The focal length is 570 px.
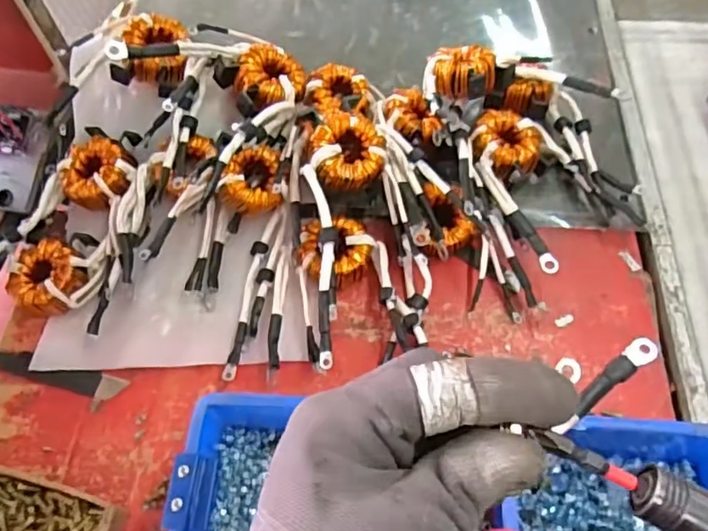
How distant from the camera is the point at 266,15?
0.864m

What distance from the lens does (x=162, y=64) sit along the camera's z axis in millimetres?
650

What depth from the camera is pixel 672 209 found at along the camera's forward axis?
26.05 inches

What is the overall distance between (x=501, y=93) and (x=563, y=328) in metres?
0.286

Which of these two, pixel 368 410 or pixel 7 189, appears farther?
pixel 7 189

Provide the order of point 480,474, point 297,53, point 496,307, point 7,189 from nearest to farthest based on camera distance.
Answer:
point 480,474, point 496,307, point 297,53, point 7,189

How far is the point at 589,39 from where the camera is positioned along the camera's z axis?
0.812 meters

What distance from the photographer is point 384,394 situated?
0.598 feet

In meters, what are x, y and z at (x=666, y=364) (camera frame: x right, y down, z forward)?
(0.318, 0.100, 0.581)

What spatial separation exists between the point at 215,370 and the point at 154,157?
0.244m

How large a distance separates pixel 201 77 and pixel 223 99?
0.042 metres

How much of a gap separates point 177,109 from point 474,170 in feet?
1.103

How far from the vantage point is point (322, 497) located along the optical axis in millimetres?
165

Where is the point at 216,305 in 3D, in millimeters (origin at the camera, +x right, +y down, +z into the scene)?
(-151, 44, 625)

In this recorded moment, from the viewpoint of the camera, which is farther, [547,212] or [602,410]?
[547,212]

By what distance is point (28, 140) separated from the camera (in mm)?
946

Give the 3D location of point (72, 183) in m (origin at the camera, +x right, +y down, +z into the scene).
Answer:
(-0.310, -0.090, 0.630)

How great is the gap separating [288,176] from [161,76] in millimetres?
189

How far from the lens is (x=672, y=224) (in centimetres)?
65.2

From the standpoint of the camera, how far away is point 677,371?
0.570m

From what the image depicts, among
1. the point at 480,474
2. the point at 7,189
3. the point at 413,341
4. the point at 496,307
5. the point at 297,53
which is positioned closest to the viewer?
the point at 480,474

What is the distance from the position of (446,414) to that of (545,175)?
57.6 centimetres

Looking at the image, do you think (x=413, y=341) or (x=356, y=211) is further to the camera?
(x=356, y=211)
